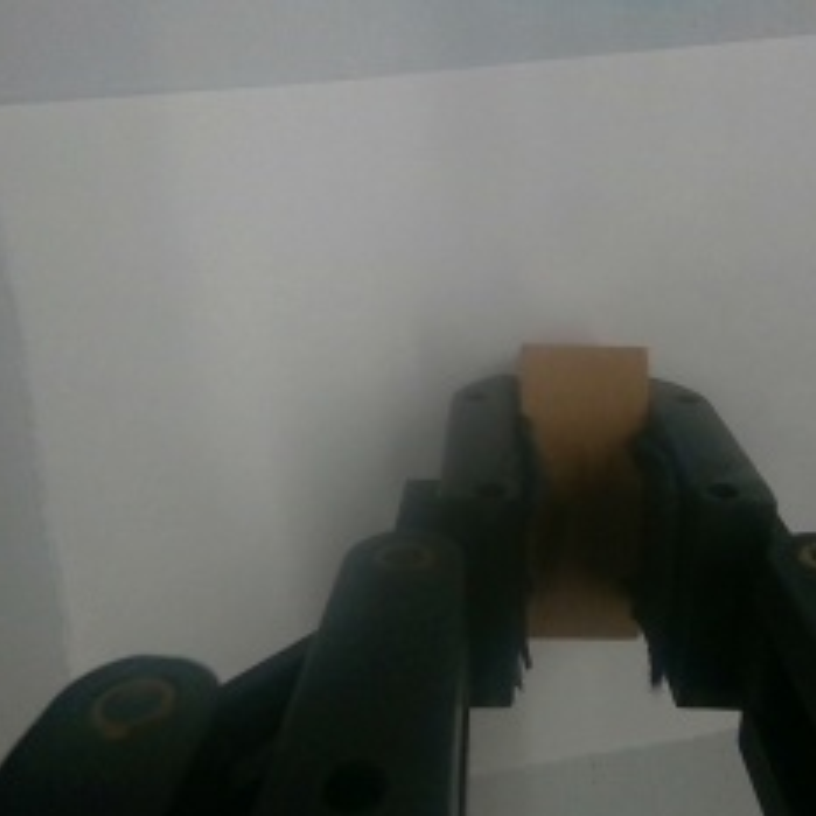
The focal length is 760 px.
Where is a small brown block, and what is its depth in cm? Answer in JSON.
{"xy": [586, 383], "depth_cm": 8.9}
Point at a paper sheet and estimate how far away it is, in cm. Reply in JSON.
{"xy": [295, 253], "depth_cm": 10.6}
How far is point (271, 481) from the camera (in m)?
0.108
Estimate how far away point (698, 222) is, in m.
0.112
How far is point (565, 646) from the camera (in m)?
0.115
